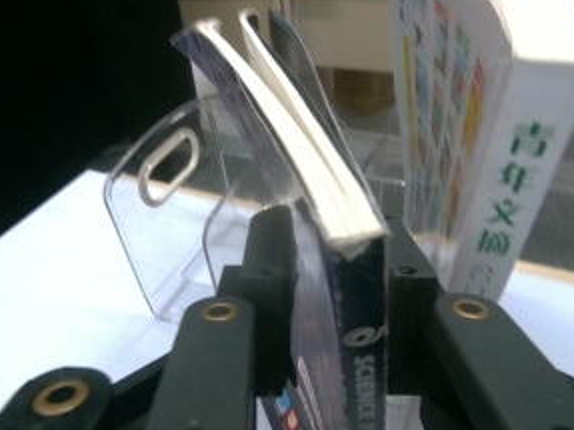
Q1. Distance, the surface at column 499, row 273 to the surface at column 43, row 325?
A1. 0.386 m.

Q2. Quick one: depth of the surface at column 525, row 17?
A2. 0.108 m.

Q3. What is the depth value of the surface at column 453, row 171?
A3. 0.169 m.

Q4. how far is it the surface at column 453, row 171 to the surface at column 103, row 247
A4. 0.391 m.

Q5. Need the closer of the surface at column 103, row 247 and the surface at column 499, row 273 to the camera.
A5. The surface at column 499, row 273.

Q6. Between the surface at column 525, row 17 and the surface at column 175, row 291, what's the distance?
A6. 0.350 m.

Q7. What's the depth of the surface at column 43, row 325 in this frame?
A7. 0.384 m.

